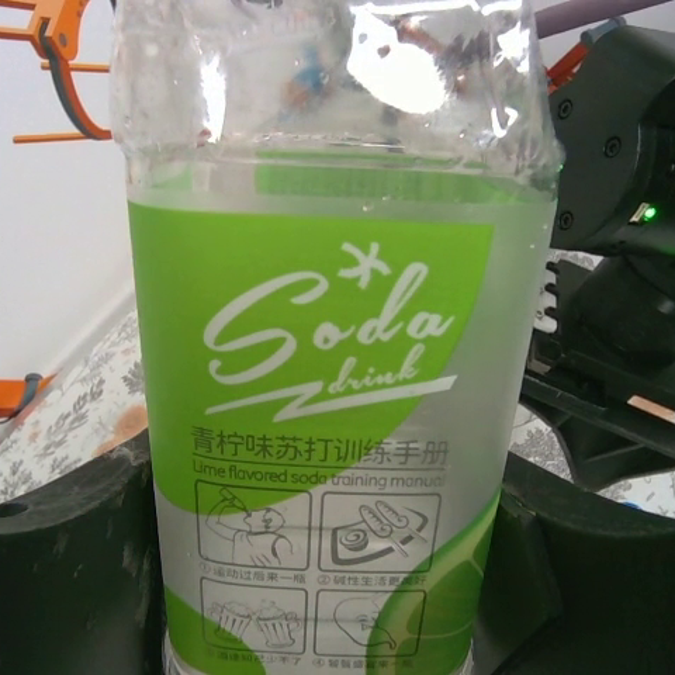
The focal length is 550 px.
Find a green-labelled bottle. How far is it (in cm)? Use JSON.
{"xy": [331, 353], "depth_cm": 6.6}
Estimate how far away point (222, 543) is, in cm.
7.8
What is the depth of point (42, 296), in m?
0.63
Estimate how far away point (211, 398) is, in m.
0.07
